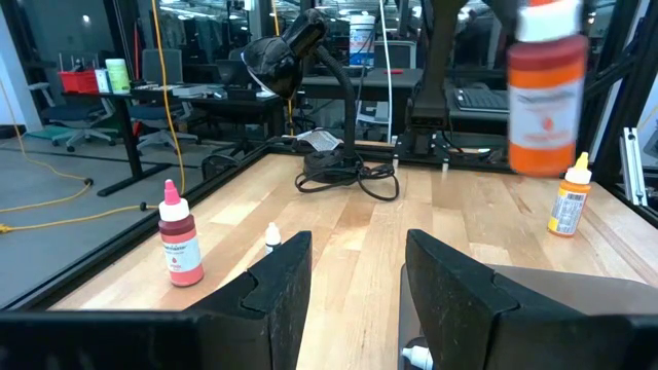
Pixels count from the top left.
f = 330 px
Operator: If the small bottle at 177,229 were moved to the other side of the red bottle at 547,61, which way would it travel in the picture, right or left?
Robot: Right
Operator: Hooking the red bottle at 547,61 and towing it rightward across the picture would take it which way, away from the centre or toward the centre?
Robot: Away from the centre
